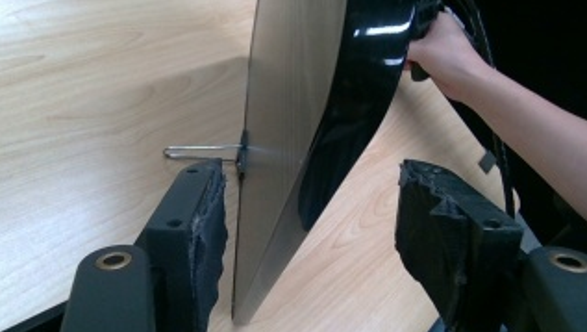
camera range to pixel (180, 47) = 42.0 cm.
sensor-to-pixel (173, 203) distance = 8.3 cm.
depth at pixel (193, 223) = 7.7 cm.
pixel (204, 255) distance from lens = 8.3 cm.
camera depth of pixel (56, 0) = 37.1 cm.
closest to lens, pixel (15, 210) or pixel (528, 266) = Pixel (528, 266).
